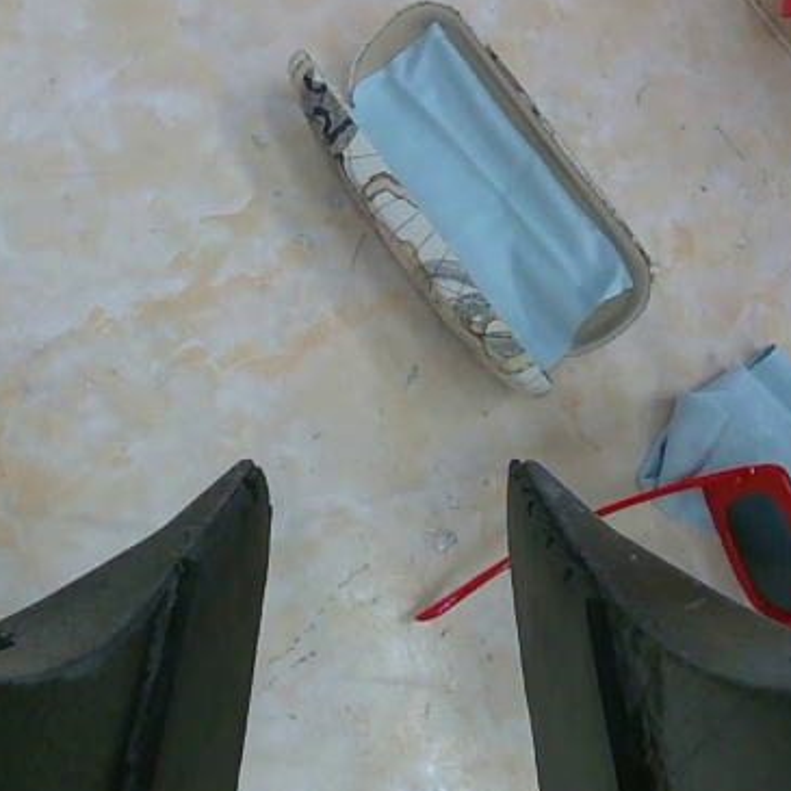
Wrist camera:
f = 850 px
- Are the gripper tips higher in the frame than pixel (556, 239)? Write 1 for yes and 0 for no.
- 0.
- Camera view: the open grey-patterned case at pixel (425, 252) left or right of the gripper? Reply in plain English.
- The open grey-patterned case at pixel (425, 252) lies to the gripper's right.
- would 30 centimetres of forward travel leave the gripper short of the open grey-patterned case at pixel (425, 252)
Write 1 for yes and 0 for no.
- 0
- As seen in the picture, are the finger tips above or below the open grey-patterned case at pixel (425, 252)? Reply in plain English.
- In the picture, the finger tips are below the open grey-patterned case at pixel (425, 252).
